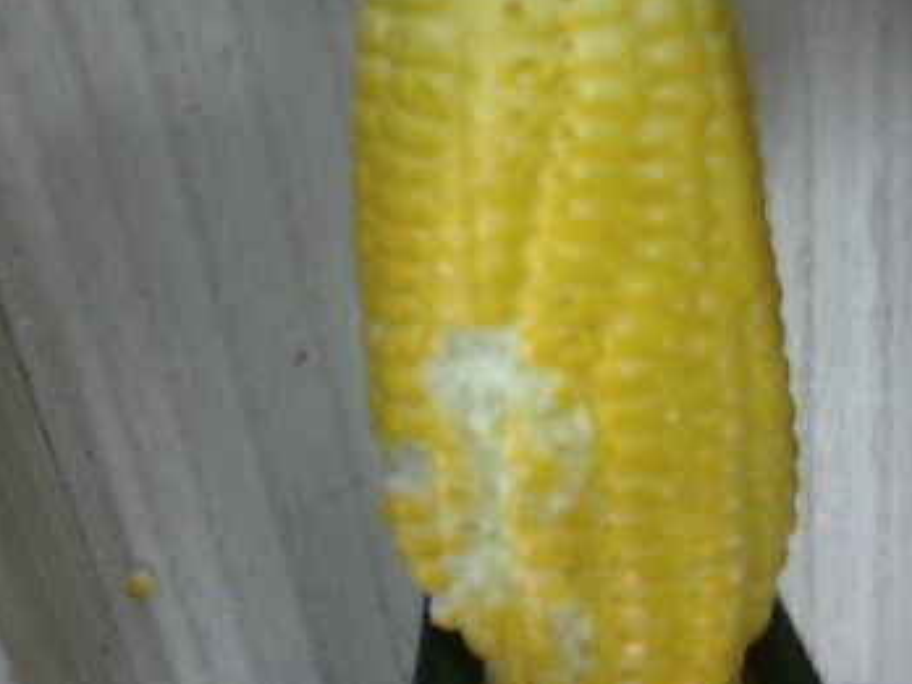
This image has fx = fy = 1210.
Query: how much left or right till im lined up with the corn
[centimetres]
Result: Looks like 0.6 cm to the left.
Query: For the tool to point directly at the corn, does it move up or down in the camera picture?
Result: That's a move up.
